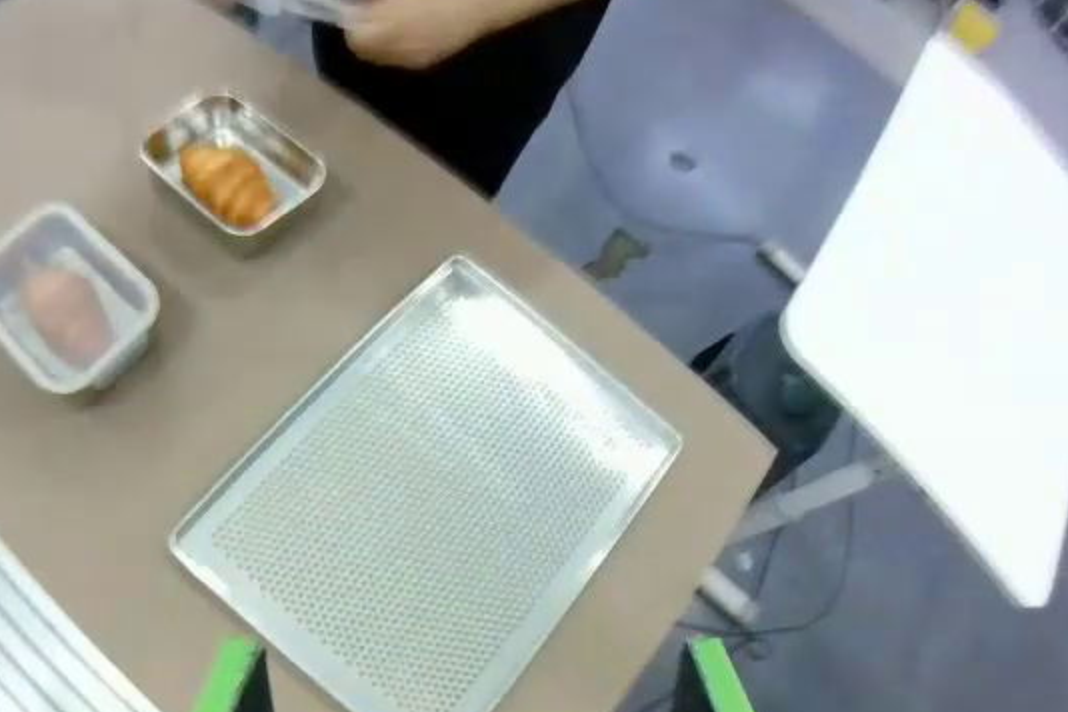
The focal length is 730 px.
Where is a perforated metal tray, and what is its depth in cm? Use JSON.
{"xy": [413, 529], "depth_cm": 64.2}
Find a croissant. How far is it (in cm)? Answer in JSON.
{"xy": [225, 179], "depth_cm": 65.9}
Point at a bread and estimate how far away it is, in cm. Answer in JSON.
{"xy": [65, 313], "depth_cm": 59.3}
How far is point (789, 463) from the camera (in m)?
1.350
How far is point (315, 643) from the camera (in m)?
0.594
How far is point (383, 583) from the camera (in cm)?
62.2
